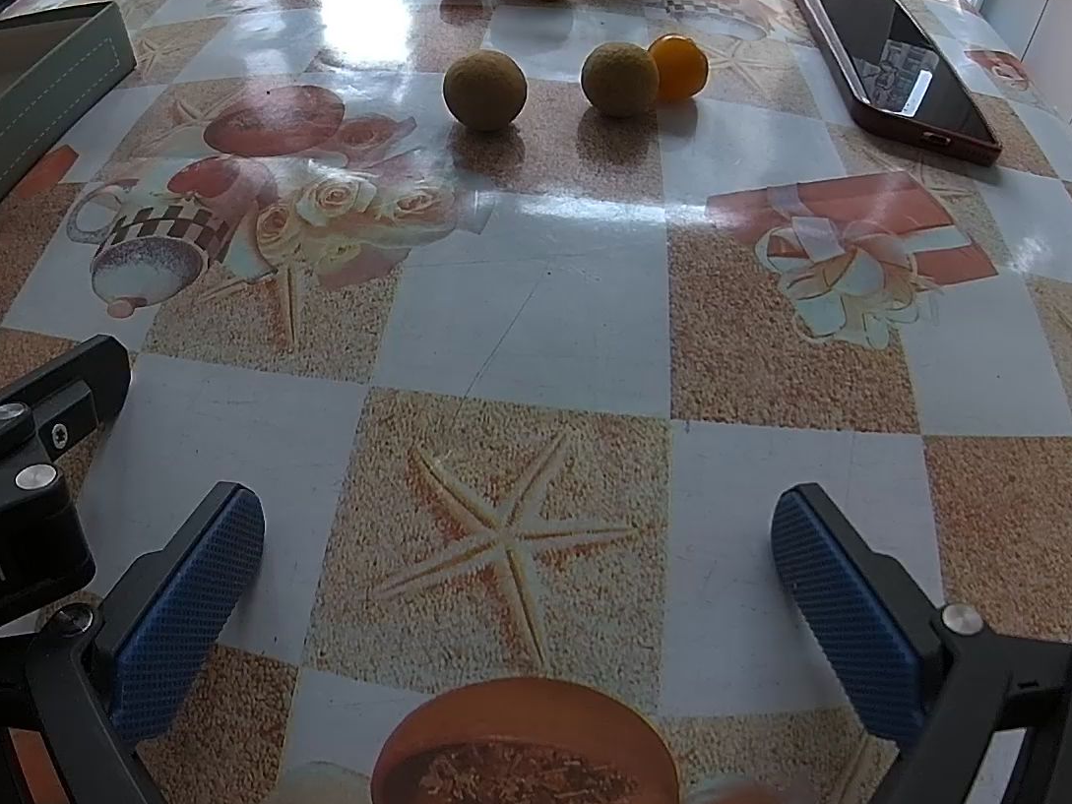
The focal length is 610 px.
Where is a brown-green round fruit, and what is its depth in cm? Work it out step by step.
Pixel: (483, 84)
Edges: (443, 90), (527, 90)
Span in pixels = 527 - 443 = 84 px
Actual span ~ 2.5 cm
Distance from the camera = focal length * actual span / span in pixels = 610 * 2.5 / 84 = 18.2 cm
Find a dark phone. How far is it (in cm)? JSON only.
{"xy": [900, 89], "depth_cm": 20.0}
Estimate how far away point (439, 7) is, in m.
0.242
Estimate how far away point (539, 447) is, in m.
0.123
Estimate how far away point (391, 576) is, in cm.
10.6
